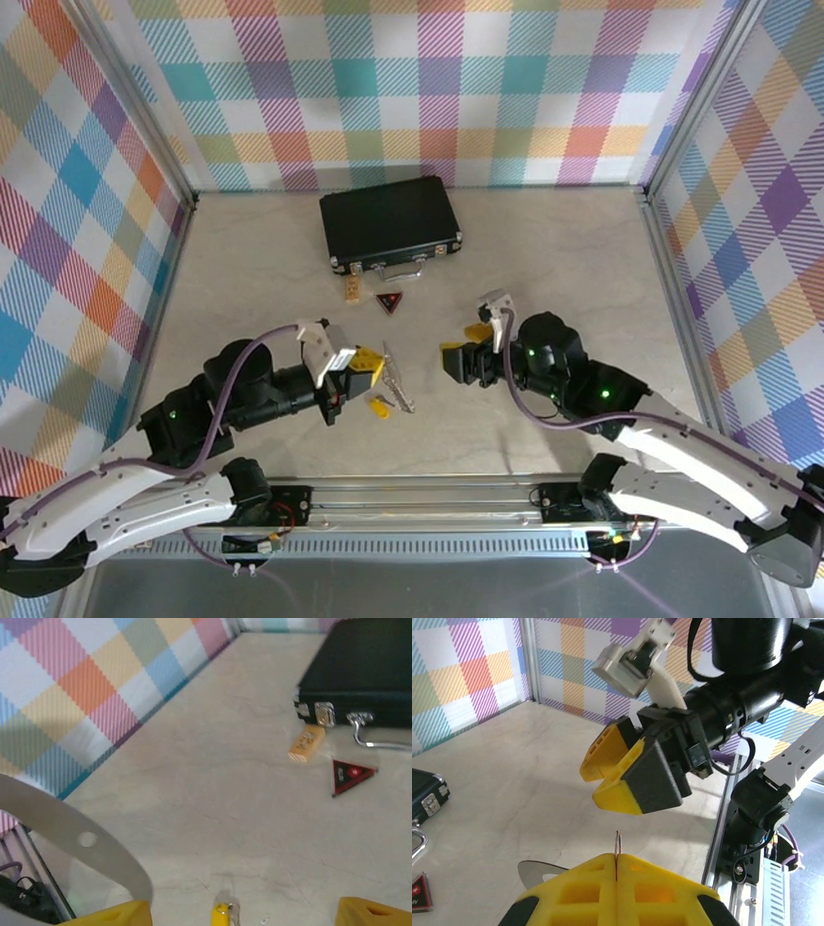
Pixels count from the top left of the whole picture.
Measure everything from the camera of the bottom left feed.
Which is closer to the hand's fingertips, the key at (220, 922) or the dark triangular tag at (352, 776)? Answer in a sentence.
Closest is the key.
